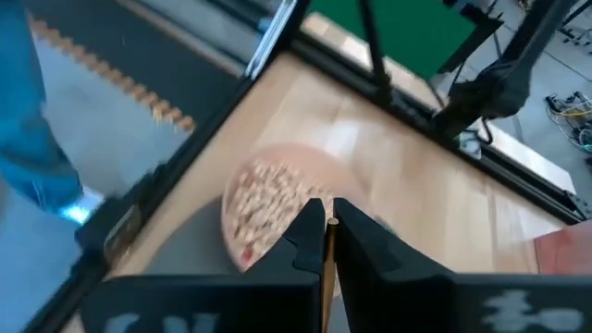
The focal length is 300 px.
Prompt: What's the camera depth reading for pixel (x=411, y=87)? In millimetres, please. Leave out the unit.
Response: 660

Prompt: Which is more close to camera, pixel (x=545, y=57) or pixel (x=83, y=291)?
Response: pixel (x=83, y=291)

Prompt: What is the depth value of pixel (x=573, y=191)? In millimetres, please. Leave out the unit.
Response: 686

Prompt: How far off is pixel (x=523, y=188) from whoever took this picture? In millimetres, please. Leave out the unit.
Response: 603

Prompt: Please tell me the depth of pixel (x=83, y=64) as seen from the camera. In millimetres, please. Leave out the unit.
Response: 1338

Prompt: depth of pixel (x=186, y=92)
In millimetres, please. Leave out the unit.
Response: 1455

